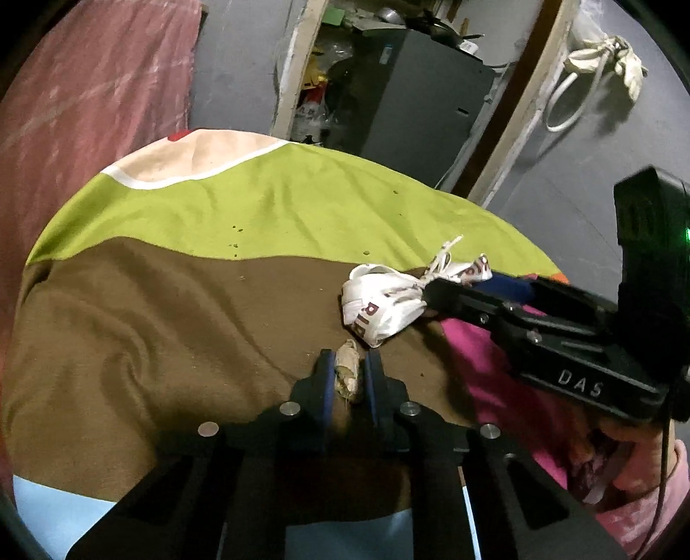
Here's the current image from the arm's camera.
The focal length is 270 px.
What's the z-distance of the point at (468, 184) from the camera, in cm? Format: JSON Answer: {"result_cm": 85.4}
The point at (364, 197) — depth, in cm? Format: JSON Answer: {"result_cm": 23.1}
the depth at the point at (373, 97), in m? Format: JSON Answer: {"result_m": 0.849}
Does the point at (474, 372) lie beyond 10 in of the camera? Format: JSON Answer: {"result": false}
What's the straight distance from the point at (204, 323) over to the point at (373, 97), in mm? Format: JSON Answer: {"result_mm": 1093}
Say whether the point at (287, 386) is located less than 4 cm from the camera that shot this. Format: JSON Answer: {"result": false}
